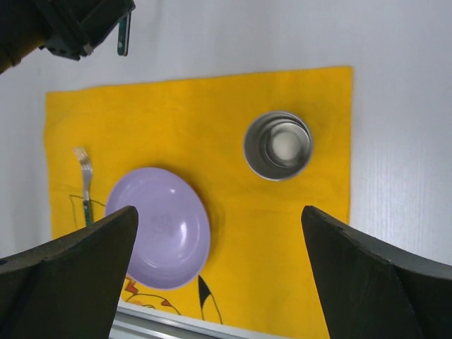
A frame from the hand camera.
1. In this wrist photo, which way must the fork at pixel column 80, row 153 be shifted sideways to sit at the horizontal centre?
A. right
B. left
A
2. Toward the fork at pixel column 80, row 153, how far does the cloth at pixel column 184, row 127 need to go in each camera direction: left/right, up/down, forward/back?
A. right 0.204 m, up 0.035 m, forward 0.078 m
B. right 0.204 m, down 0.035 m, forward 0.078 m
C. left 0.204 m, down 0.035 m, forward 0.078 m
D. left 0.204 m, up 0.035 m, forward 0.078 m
C
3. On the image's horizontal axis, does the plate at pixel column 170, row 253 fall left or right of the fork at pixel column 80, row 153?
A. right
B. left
A
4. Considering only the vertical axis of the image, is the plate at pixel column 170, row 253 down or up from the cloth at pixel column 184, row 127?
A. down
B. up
A
